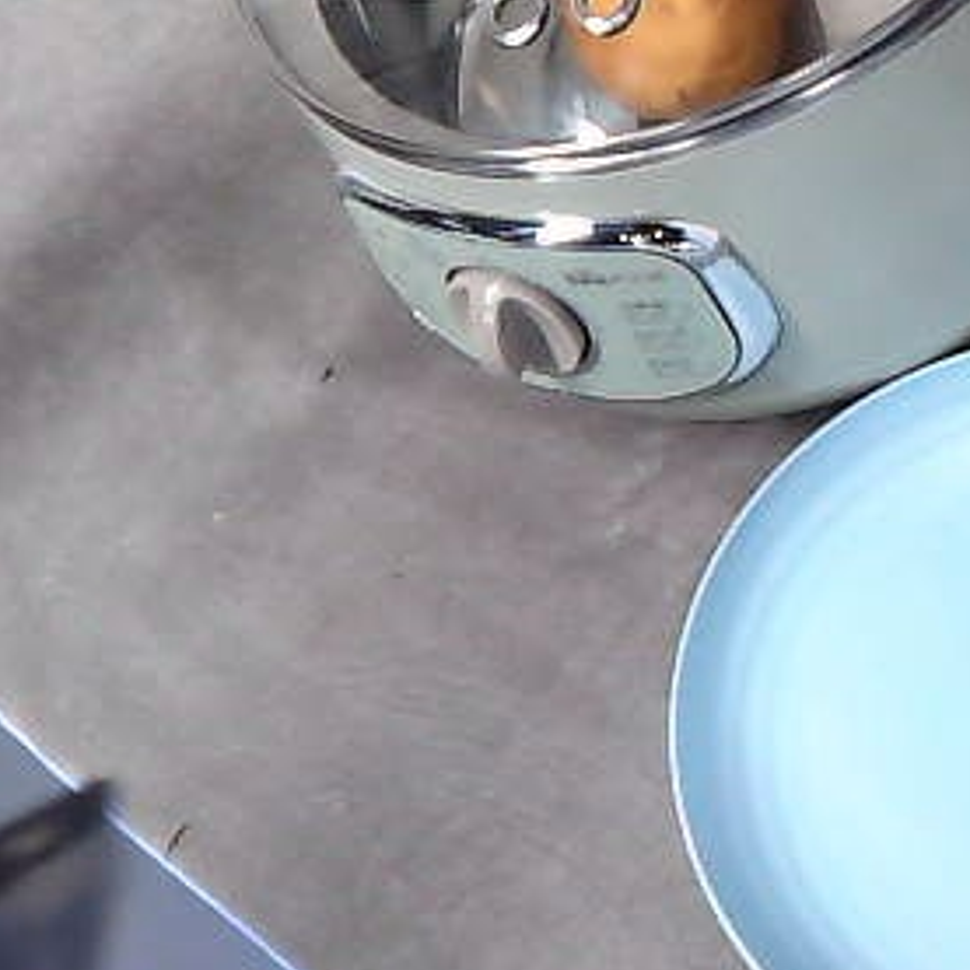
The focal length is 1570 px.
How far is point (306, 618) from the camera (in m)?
0.494
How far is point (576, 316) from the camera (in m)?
0.394
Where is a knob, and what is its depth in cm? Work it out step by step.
Pixel: (523, 330)
Edge pixels: (449, 295), (583, 362)
Apparent span = √((583 - 449)² + (362 - 295)²) = 150 px
Actual span ≈ 3.9 cm
Distance = focal length × actual span / apparent span = 1570 × 3.9 / 150 = 40.8 cm
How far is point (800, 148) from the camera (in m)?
0.350
